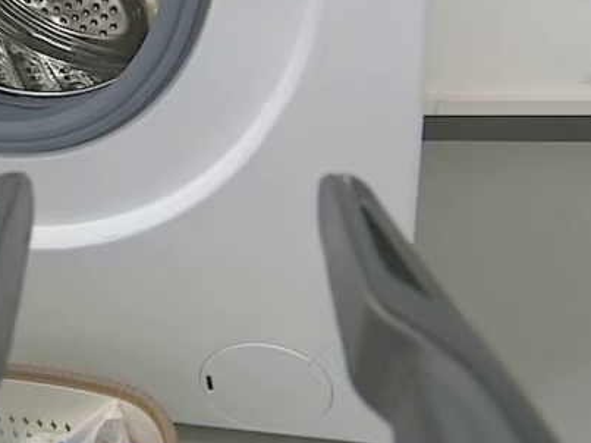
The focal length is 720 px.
Operator: Relative to the camera, is the spot at (x=142, y=423) nearer than the spot at (x=450, y=74)? Write 1 for yes and 0 for no.
Robot: 1
Operator: i need the depth for the spot at (x=565, y=198)
Answer in a sentence.
Robot: The depth is 1.024 m.
Operator: Length of the straight line joining the spot at (x=574, y=310) and the spot at (x=565, y=198)? Answer in a sentence.
Robot: They're about 0.214 m apart.
Operator: I'd like the distance from the camera to the spot at (x=332, y=137). Answer in a sentence.
Robot: The spot at (x=332, y=137) sits about 0.489 m away.
